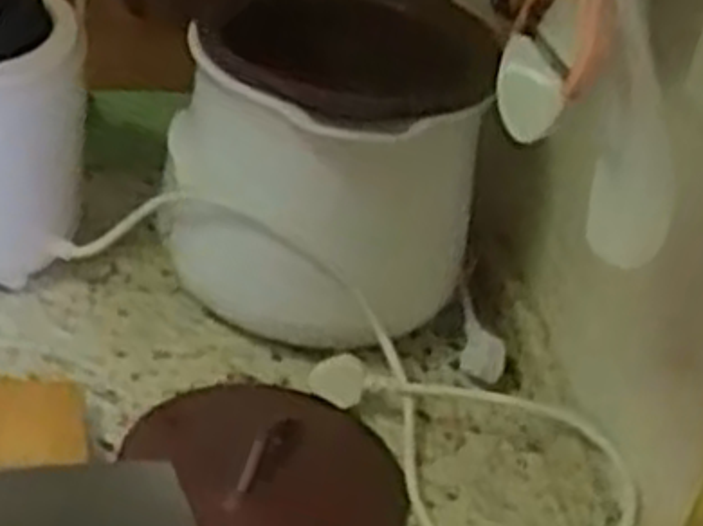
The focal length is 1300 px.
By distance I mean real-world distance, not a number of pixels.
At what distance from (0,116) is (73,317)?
0.473ft

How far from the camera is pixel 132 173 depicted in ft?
3.341

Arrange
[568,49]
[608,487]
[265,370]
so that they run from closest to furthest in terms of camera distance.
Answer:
1. [568,49]
2. [608,487]
3. [265,370]

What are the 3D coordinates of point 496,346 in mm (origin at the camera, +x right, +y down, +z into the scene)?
(95, 56, 870)

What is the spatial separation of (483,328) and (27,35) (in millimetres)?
363

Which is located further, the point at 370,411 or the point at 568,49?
the point at 370,411

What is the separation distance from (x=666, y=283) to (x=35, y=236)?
0.404 m

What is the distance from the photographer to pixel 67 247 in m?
0.876

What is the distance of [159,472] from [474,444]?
219 mm

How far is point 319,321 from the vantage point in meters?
0.837

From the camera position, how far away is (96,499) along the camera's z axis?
69.9cm

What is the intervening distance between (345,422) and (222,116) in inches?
8.45

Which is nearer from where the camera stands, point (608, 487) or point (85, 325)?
point (608, 487)

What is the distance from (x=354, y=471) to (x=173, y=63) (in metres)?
0.490

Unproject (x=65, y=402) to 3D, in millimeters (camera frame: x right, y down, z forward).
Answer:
(-171, 84, 766)

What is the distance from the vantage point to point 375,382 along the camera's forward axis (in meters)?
0.825

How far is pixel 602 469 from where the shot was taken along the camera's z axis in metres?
0.763

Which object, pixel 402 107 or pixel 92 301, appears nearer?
pixel 402 107

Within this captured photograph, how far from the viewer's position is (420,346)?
2.979 feet

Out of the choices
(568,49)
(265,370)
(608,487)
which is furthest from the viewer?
(265,370)

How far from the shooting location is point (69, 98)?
2.950ft

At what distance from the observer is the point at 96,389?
0.810 m

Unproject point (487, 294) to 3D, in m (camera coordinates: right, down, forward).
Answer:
(0.094, 0.022, 0.922)
